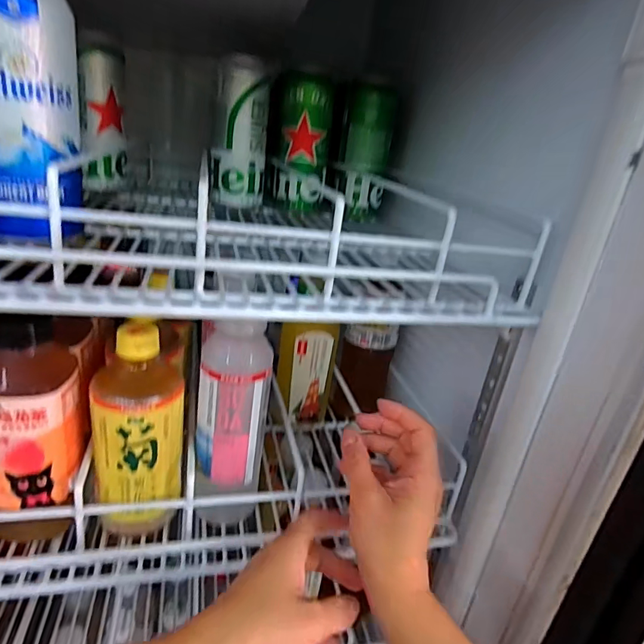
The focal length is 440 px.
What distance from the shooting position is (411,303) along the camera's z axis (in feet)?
1.027

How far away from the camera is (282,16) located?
0.480 meters

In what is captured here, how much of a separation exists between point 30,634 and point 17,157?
1.695 feet

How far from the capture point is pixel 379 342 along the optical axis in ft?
1.696

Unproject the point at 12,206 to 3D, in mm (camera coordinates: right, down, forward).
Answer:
(-202, -75, 281)

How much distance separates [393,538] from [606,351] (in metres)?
0.187

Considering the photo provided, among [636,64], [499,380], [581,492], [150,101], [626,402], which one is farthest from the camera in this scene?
[150,101]

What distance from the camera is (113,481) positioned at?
34.4 centimetres

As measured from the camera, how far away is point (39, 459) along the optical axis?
31.5 cm

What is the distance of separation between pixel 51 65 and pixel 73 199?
0.084 meters

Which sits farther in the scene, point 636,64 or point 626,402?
point 626,402

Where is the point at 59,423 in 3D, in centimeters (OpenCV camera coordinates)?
(-19.0, 7.3, 31.9)

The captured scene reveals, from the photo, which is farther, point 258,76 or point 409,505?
point 258,76

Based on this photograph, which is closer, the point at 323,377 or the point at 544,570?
the point at 544,570

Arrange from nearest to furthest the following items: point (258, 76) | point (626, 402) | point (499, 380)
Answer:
1. point (626, 402)
2. point (499, 380)
3. point (258, 76)

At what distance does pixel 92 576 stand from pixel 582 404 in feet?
1.235

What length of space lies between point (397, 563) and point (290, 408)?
0.787ft

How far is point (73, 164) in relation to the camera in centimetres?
29.8

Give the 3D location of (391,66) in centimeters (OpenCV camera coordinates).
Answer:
(8.2, -30.1, 51.3)

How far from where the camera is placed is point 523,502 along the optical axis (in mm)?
366

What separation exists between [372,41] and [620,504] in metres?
0.501

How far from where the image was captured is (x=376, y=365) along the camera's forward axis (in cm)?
59.0

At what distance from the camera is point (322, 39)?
19.63 inches
